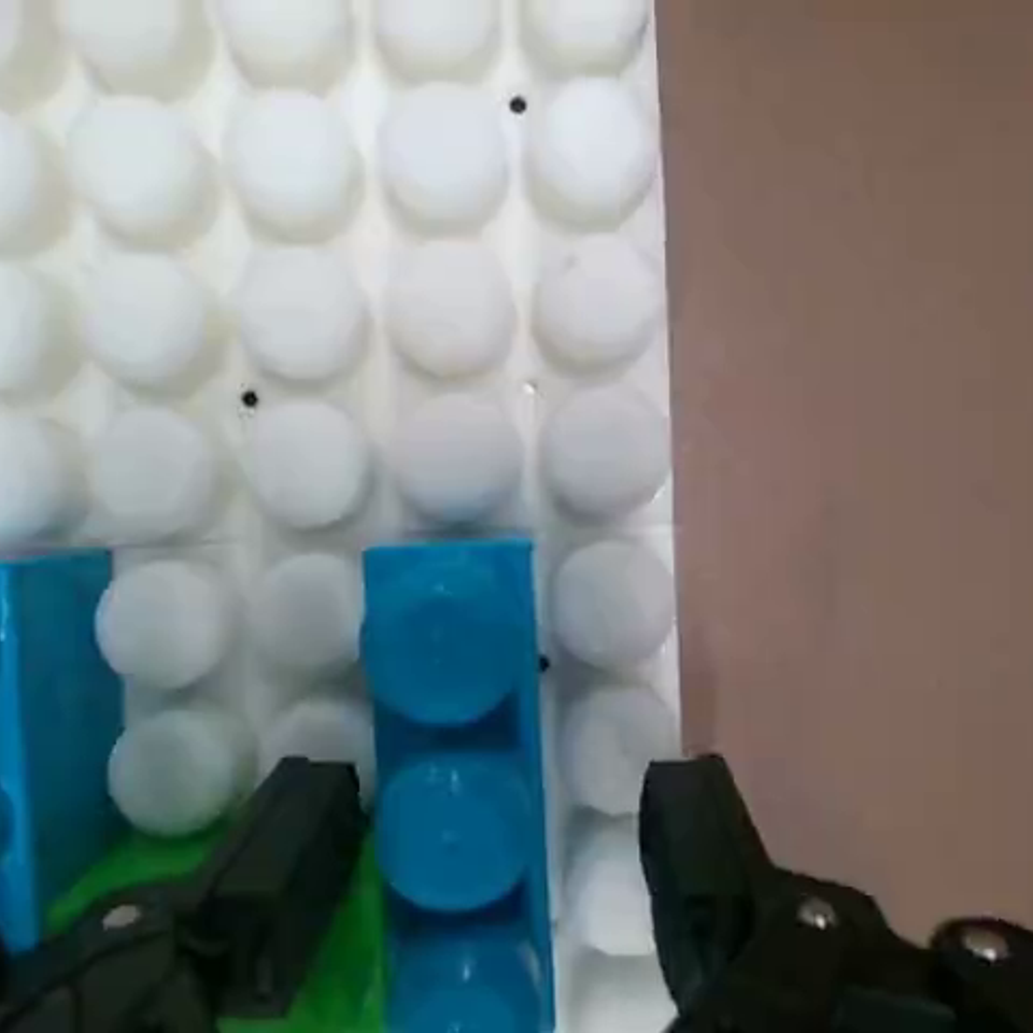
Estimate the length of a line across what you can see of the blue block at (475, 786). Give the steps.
Actual span ≈ 2.9 cm
Endpoints: (378, 791), (546, 784)
Span in pixels = √((546 − 378)² + (791 − 784)²) = 168 px
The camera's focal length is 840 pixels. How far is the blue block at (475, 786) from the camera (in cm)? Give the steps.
Distance = focal length × actual span ÷ span in pixels = 840 × 2.9 ÷ 168 = 14.5 cm
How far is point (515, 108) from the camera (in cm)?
18.6
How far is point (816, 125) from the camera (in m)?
0.207
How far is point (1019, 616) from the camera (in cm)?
21.5
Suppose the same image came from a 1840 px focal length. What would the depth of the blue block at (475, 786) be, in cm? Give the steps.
Distance = focal length × actual span ÷ span in pixels = 1840 × 2.9 ÷ 168 = 31.8 cm
